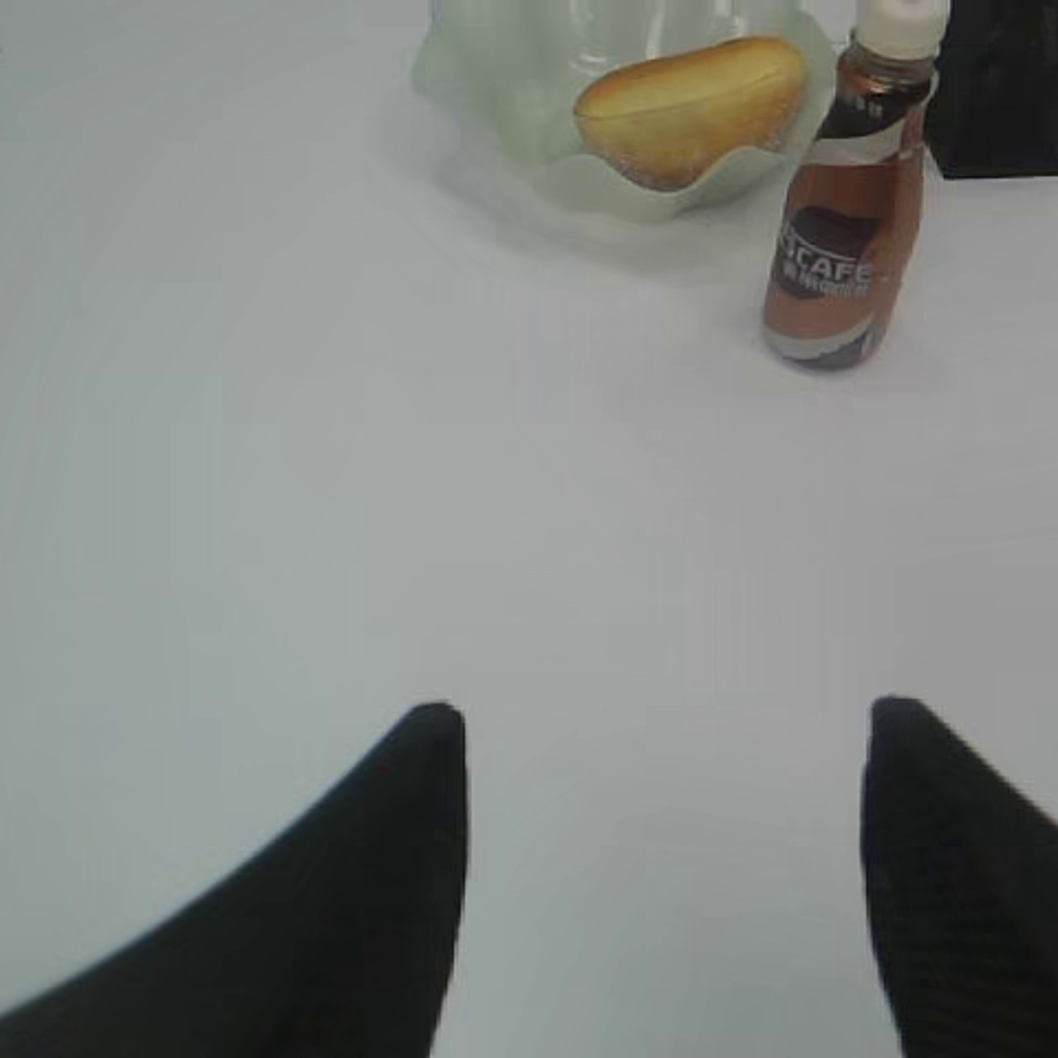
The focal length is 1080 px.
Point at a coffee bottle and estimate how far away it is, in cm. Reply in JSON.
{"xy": [854, 197], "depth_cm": 42.9}
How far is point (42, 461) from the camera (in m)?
0.44
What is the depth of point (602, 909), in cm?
34.4
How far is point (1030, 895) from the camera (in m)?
0.08
